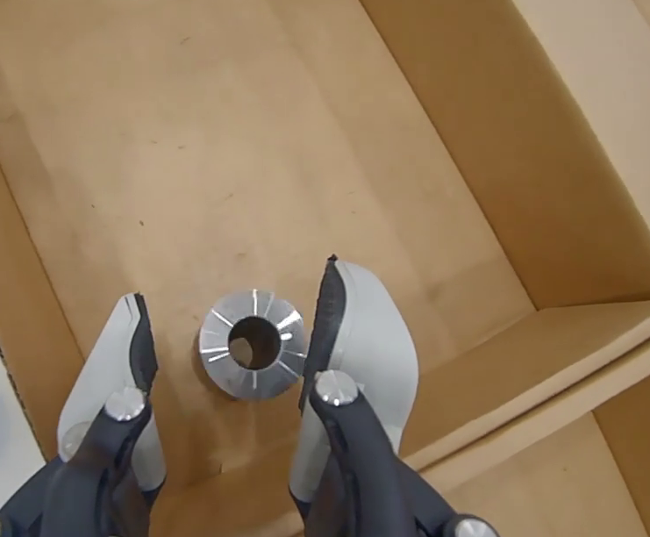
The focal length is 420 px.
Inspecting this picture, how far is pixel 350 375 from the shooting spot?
9.8 centimetres

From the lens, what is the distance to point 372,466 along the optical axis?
7.5 cm

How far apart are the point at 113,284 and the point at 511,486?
0.203 m

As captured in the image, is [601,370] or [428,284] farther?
[428,284]

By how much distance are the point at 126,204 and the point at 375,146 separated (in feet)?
0.401

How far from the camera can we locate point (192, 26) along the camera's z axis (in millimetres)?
207

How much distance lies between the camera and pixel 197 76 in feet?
0.665

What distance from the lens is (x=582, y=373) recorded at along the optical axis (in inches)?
5.56

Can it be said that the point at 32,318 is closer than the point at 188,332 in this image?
Yes

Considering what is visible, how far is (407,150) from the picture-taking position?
0.711ft

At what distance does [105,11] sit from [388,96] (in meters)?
0.149

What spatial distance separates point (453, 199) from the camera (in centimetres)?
21.6

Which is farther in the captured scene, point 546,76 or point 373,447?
point 546,76

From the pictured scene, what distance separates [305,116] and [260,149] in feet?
0.093

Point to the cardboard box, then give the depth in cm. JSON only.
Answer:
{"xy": [191, 113], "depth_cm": 19.8}

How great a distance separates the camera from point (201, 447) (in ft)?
0.563

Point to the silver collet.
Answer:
(253, 354)

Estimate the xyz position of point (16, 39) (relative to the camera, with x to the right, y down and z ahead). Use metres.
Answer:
(-0.153, -0.116, 0.187)

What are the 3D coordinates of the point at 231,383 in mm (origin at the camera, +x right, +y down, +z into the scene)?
(-36, 44, 154)
